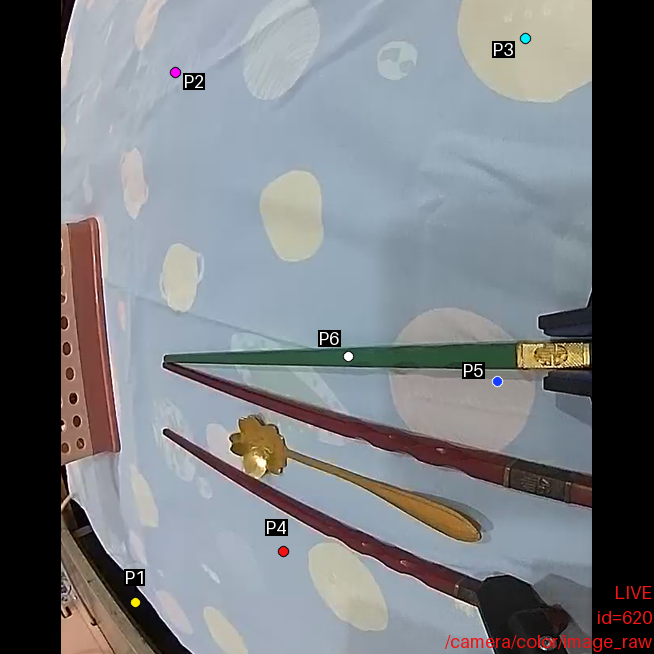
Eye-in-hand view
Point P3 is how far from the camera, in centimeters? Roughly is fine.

11

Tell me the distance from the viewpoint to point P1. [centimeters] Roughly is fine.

49

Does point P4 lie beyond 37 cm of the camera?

no

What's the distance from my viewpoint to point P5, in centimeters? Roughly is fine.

13

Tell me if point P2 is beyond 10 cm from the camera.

yes

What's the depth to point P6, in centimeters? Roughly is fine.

17

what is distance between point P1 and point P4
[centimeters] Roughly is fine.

41

